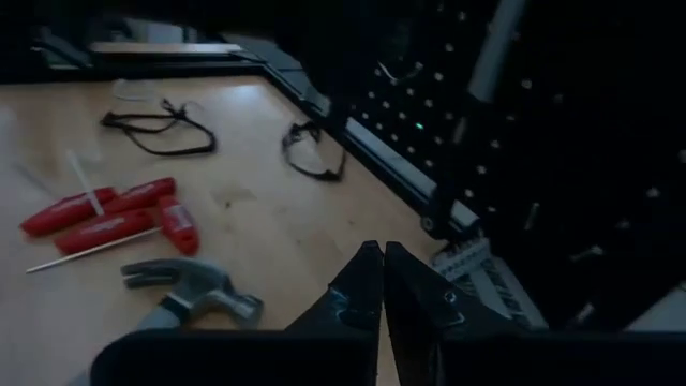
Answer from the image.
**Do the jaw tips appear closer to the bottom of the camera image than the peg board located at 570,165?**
yes

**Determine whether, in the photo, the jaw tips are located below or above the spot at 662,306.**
above

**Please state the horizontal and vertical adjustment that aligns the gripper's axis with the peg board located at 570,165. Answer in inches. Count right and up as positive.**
[+7.4, -1.1]

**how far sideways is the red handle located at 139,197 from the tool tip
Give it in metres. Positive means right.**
-0.213

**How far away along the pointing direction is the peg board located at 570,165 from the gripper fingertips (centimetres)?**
20.2

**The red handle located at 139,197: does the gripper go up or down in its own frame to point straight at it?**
down

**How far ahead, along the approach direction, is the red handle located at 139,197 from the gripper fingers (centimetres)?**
22.2

